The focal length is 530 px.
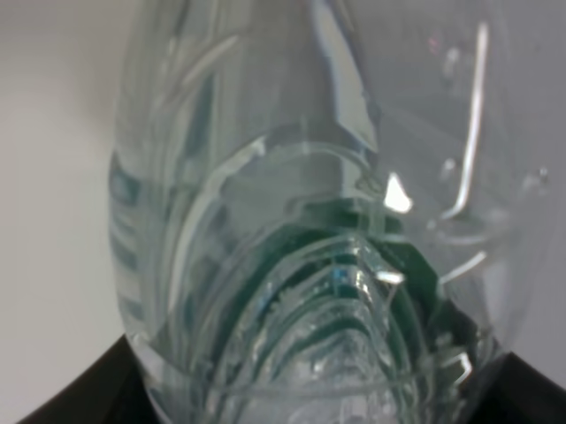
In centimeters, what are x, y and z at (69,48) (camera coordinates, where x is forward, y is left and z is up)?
(20.1, 7.9, 6.3)

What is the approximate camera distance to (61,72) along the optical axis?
201mm

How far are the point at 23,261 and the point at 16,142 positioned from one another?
1.82 inches

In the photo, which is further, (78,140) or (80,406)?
(78,140)

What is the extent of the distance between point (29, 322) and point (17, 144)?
2.86 inches

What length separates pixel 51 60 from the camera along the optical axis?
196mm

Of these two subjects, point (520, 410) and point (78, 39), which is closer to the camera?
point (520, 410)

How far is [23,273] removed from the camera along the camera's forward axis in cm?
20.8

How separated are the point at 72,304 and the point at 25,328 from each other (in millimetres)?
23

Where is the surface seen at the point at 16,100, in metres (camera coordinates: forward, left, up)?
(0.188, 0.092, 0.040)

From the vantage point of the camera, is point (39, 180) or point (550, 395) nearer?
point (550, 395)

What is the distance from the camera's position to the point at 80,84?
0.210 m

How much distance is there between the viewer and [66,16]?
197mm

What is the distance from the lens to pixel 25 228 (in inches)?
8.06

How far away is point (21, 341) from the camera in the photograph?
215mm

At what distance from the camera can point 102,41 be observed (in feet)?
0.699

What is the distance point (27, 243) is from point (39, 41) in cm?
7.5

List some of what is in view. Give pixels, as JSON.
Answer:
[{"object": "bottle", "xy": [301, 265]}]
